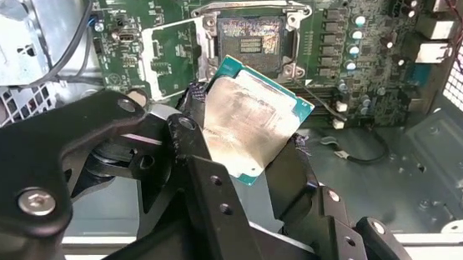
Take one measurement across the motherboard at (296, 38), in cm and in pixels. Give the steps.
Actual size: about 30.0 cm
Edge pixels: (94, 38), (450, 38)
Size in the image = 450 - 94 = 356 px
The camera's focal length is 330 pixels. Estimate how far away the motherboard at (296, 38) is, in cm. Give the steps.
Depth = focal length * actual size / size in the image = 330 * 30.0 / 356 = 27.8 cm
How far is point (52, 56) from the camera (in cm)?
32.2
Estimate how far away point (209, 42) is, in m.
0.292
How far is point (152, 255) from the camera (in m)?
0.066
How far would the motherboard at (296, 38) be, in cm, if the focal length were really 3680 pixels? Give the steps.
Depth = focal length * actual size / size in the image = 3680 * 30.0 / 356 = 310.1 cm
